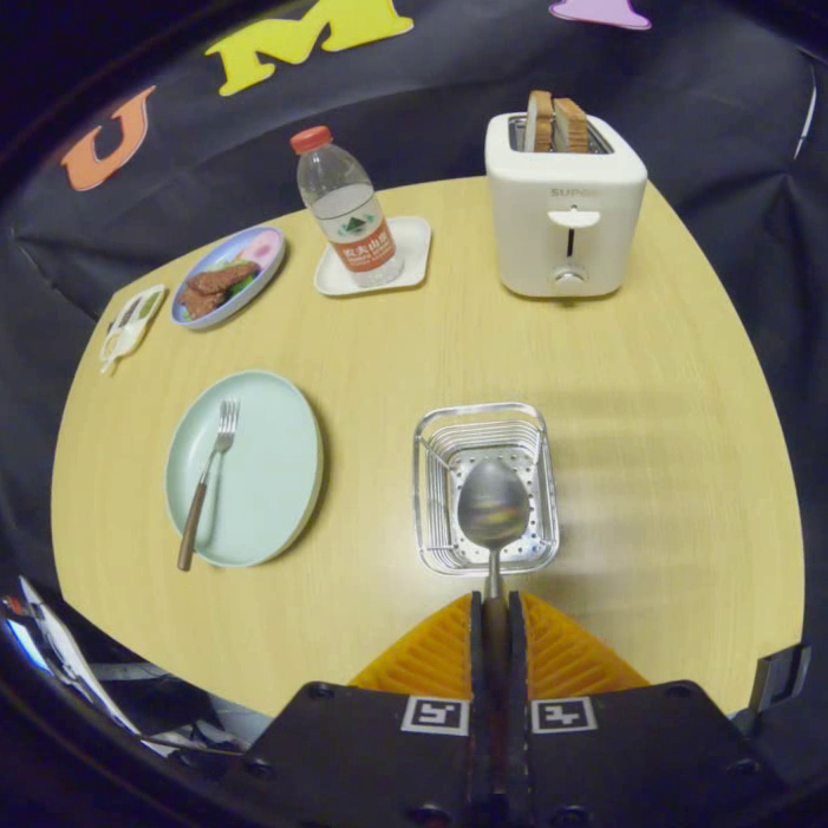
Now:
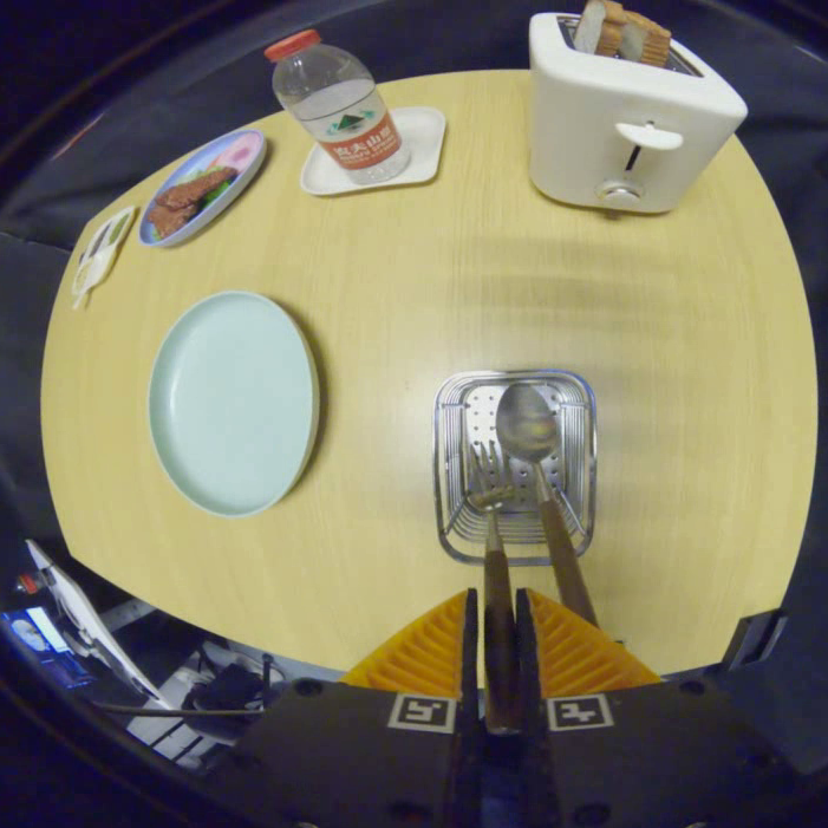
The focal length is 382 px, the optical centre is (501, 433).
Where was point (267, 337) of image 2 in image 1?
[281, 411]
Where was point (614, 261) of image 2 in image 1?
[573, 342]
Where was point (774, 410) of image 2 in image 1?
[741, 450]
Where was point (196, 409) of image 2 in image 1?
[210, 471]
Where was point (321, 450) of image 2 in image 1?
[321, 513]
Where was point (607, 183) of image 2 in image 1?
[556, 271]
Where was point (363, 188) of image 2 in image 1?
[365, 290]
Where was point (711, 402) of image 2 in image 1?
[677, 450]
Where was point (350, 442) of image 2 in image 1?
[348, 506]
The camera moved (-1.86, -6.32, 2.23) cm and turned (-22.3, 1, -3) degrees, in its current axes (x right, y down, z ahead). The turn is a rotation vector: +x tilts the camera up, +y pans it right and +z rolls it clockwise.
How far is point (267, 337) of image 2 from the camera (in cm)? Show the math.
In image 1: (281, 411)
Lens distortion: too large to triangulate
Depth ≈ 26.3 cm
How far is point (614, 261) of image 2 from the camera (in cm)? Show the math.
In image 1: (573, 342)
Lens distortion: too large to triangulate
Depth ≈ 26.1 cm
